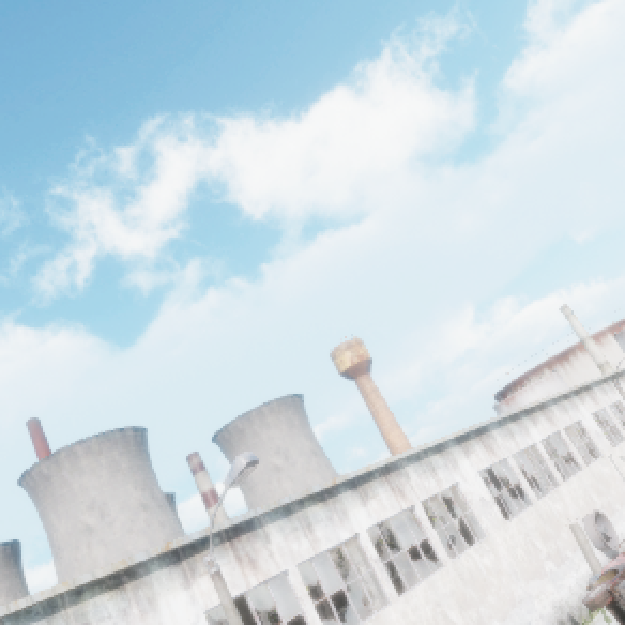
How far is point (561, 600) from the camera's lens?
3214 centimetres

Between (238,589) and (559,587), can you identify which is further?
(559,587)

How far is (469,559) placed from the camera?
2913 cm

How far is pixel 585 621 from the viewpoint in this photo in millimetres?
31834

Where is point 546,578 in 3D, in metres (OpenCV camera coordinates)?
(10.77, 12.40, 32.31)

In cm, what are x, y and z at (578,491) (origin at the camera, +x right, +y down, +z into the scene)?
(1508, 1027, 3974)

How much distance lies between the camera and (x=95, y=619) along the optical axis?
17.2 metres

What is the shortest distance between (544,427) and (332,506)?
20.9 m

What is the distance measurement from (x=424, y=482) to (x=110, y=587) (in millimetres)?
15862

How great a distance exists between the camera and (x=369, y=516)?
26.4 m

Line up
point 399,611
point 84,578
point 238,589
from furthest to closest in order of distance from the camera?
point 399,611 → point 238,589 → point 84,578

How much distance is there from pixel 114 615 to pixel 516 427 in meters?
27.2

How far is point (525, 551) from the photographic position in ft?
106

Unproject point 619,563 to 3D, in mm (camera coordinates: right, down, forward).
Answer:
(10871, 9008, 24944)

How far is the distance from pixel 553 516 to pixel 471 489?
664 centimetres

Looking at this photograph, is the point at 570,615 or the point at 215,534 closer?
the point at 215,534

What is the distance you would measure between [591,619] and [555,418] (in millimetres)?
13718

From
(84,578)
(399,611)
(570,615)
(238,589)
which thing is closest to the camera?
(84,578)

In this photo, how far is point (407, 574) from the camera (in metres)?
54.2

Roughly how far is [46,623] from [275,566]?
25.2 ft

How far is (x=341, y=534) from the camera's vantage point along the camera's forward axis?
2482cm

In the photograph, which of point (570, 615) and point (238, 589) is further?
point (570, 615)

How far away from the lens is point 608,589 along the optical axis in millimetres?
23700
